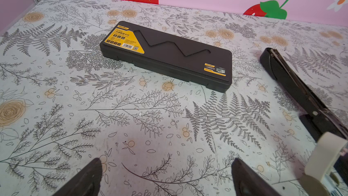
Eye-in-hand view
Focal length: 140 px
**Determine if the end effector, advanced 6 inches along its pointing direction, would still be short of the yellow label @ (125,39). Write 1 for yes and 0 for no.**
1

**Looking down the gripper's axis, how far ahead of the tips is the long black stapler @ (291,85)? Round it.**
6 inches

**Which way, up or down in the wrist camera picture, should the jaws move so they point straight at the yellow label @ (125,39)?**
up

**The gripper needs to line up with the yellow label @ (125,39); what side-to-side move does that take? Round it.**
left by 3 inches

